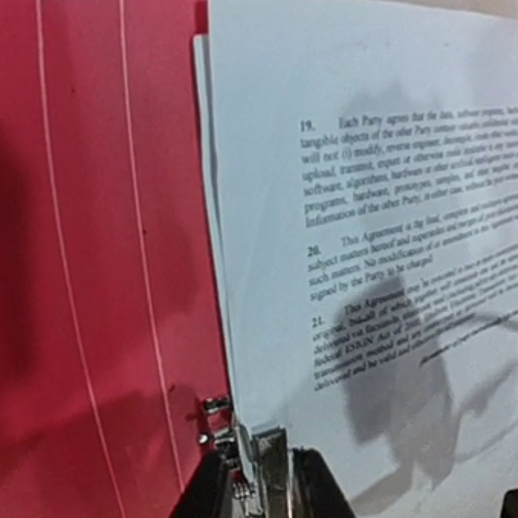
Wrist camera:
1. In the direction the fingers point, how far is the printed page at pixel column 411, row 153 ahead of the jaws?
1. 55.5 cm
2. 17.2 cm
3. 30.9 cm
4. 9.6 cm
4
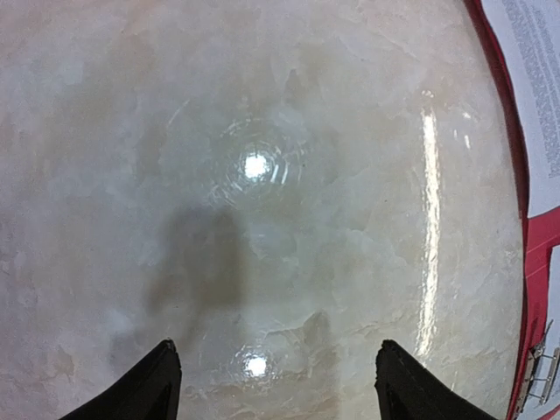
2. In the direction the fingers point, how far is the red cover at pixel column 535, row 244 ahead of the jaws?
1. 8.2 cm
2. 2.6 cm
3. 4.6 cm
1
